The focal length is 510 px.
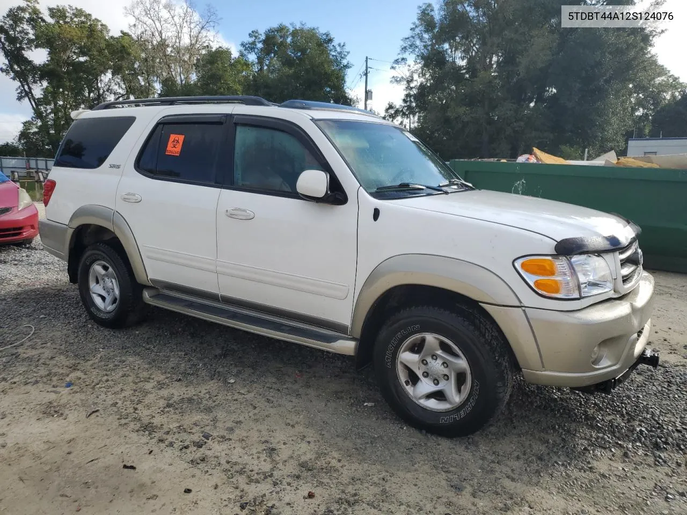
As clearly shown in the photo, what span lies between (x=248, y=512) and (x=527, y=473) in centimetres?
147

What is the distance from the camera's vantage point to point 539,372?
271cm

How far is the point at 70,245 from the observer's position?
188 inches

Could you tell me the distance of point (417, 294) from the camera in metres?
3.08

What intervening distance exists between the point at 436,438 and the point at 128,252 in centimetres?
292

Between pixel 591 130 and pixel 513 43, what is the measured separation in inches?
278

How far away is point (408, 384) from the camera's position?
3105 mm

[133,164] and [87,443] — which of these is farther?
[133,164]

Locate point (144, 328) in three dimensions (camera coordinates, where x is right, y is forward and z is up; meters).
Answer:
(-1.86, 4.78, -0.66)

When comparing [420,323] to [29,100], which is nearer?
[420,323]

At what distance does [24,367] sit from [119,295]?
35.2 inches

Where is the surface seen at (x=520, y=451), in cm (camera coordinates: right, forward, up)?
(101, 294, -111)

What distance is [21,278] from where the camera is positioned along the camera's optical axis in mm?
6492

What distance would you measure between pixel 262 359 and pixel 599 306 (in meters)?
2.53

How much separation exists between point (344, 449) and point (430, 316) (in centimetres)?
90

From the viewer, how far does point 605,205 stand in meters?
7.58

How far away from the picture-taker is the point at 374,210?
10.2 ft

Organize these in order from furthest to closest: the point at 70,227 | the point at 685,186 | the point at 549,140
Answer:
the point at 549,140
the point at 685,186
the point at 70,227

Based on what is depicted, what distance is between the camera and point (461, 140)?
32.2 metres

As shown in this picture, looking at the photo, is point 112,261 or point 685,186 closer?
point 112,261

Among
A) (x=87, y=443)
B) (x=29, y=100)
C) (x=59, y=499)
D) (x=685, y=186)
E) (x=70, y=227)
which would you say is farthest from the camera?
(x=29, y=100)

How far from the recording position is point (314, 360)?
416cm

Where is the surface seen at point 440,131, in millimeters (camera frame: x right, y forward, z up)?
(6203, 32906, 8059)
